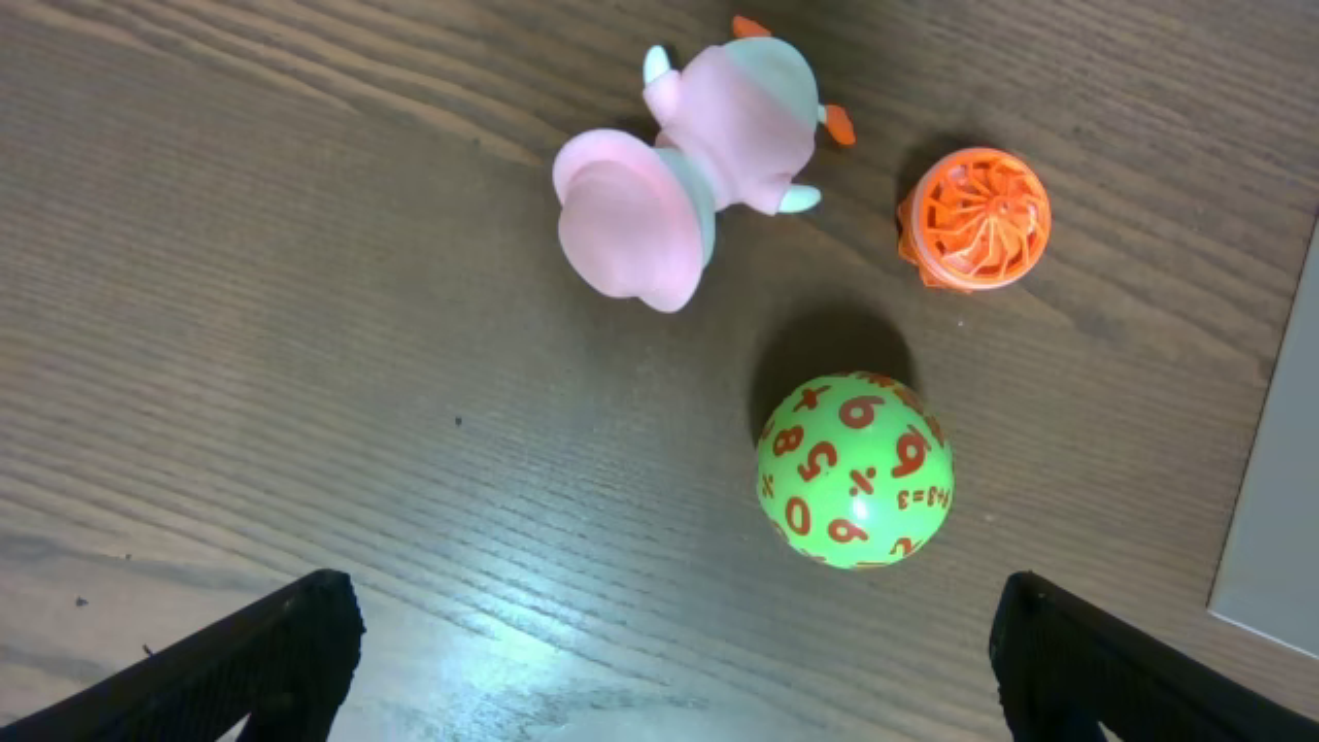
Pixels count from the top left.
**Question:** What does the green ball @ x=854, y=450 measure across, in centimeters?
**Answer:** 6.0 cm wide.

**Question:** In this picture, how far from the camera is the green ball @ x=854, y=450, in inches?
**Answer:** Close to 8.0 in.

